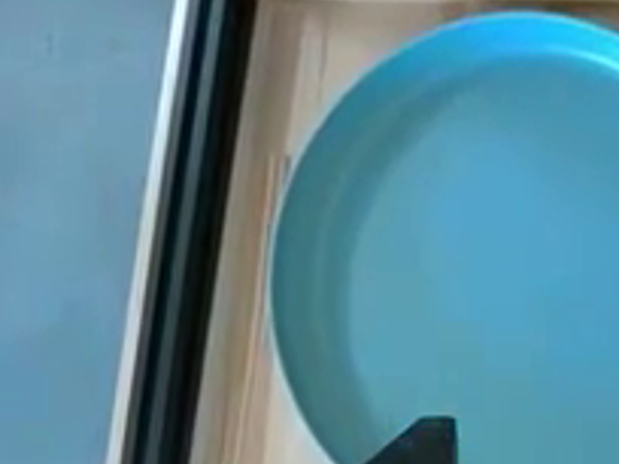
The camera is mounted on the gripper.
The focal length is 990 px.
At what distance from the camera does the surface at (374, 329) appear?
About 382 mm.
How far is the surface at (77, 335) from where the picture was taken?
The camera is 1679 mm from the surface at (77, 335).
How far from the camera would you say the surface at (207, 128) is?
419 mm or so.
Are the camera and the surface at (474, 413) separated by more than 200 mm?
Yes
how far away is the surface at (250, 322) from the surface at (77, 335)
Around 1315 mm, point to point.
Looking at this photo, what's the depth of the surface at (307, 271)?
The depth is 390 mm.
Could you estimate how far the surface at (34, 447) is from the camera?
Roughly 1711 mm.
